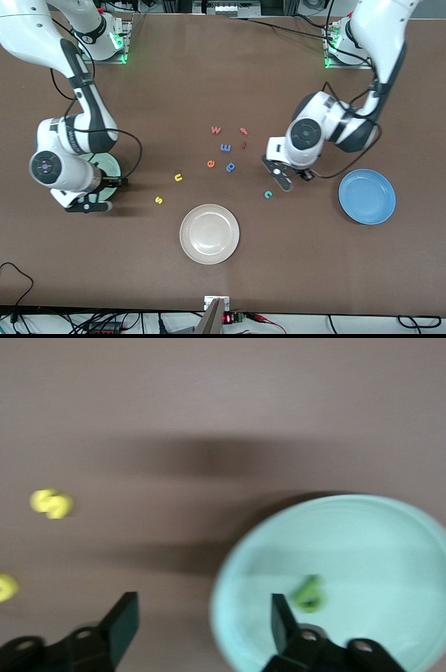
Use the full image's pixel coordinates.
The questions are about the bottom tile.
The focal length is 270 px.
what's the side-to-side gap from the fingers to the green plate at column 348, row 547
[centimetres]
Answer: right 11.3 cm
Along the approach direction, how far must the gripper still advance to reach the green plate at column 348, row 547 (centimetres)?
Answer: about 5.9 cm
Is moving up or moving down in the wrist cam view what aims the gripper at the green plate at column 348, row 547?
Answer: up
